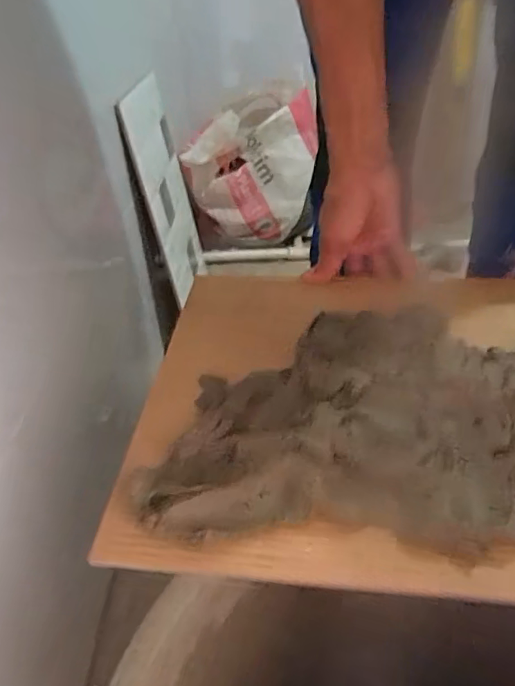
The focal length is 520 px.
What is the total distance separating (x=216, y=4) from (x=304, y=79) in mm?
274

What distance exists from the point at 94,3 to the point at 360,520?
0.95 metres

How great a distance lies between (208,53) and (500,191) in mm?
1048

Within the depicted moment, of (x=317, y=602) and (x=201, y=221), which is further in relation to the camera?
(x=201, y=221)

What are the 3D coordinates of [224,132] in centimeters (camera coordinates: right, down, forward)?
(-8.5, -54.3, 132.9)

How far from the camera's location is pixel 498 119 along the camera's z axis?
46.6cm

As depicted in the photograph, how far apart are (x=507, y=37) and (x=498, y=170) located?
108 mm

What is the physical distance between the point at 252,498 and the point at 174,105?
3.965 ft

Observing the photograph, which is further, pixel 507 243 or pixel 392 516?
pixel 507 243

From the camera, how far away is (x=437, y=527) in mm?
299

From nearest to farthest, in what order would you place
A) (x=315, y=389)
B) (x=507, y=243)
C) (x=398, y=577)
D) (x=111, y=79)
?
1. (x=398, y=577)
2. (x=315, y=389)
3. (x=507, y=243)
4. (x=111, y=79)

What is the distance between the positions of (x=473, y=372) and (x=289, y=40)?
119.7 cm

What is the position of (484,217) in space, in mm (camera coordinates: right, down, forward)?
(221, -122, 502)

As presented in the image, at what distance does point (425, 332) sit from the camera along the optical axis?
16.25 inches

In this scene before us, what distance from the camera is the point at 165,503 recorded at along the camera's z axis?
30.9cm

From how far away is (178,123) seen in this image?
1300 millimetres

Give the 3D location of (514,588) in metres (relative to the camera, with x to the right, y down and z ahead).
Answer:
(0.139, 0.132, 0.278)

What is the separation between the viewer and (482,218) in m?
0.51

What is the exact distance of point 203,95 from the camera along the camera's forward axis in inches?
51.46

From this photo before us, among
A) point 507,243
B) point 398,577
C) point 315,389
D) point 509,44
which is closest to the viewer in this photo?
point 398,577

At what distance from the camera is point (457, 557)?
0.29 metres

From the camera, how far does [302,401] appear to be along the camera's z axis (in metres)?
0.37

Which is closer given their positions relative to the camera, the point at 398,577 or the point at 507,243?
the point at 398,577
